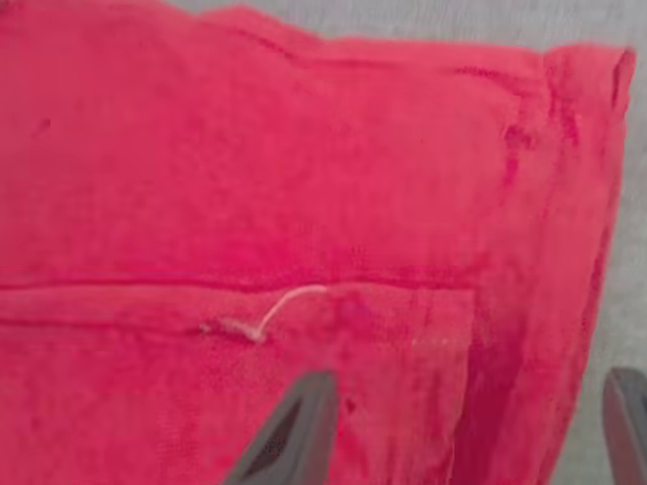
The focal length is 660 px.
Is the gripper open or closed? The gripper is open, with its two fingers spread well apart.
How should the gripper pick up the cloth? Pinch a fold or an edge of the cloth firmly between the fingers and lift slowly, since it is soft and will sag.
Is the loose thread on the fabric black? No, the loose thread is a pale, whitish colour.
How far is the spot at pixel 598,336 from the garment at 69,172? 6.4 inches
